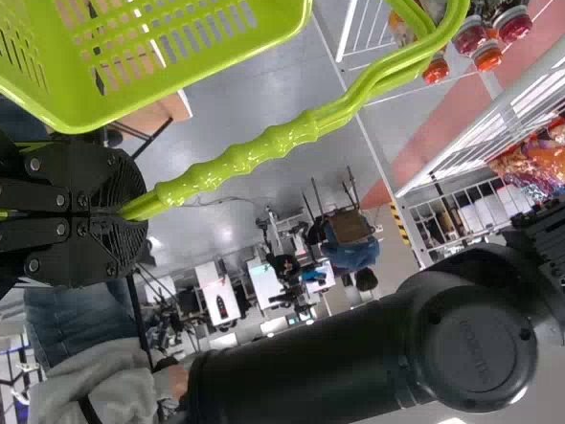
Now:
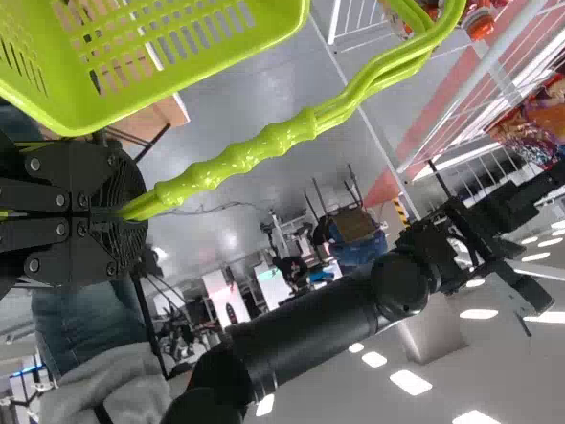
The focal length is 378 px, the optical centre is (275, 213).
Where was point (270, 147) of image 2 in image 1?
moved
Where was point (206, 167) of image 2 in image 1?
moved
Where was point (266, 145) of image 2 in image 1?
moved
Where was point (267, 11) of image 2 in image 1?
moved
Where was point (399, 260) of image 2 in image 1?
moved
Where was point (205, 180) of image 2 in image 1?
moved
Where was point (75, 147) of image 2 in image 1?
on the gripper
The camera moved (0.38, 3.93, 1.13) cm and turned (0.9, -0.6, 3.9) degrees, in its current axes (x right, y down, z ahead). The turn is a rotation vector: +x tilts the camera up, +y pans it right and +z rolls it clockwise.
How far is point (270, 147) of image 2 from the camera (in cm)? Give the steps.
In image 1: it moved, so can't triangulate
Estimated depth ≈ 17.7 cm
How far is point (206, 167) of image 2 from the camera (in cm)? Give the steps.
In image 1: it moved, so can't triangulate
Estimated depth ≈ 17.6 cm
